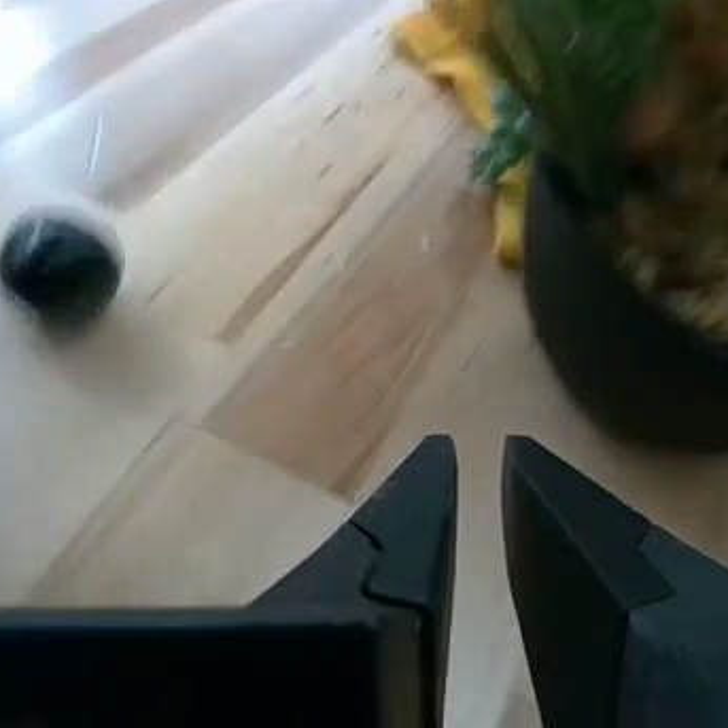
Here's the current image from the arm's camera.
The estimated width of the small dark ball is 28 millimeters.
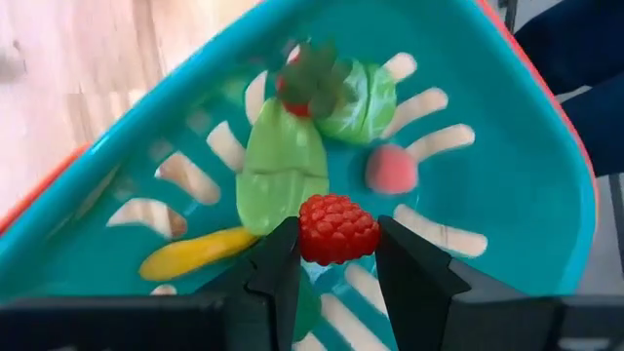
The estimated width of the red raspberry-like fruit is 25 millimeters.
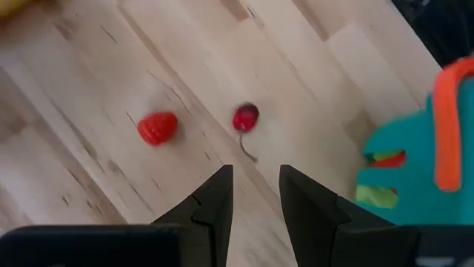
The estimated width of the red strawberry is 28 millimeters.
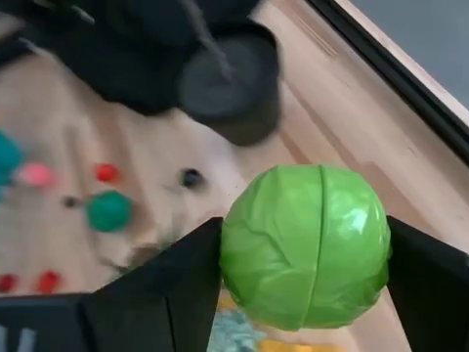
The estimated width of the ball is 50 millimeters.
